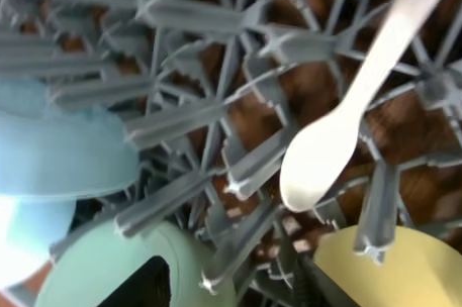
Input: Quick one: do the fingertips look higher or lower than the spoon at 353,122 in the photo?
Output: lower
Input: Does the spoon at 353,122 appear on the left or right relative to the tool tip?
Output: right
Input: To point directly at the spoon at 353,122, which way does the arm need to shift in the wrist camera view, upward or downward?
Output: up
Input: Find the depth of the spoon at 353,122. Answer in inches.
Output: 6.0 inches
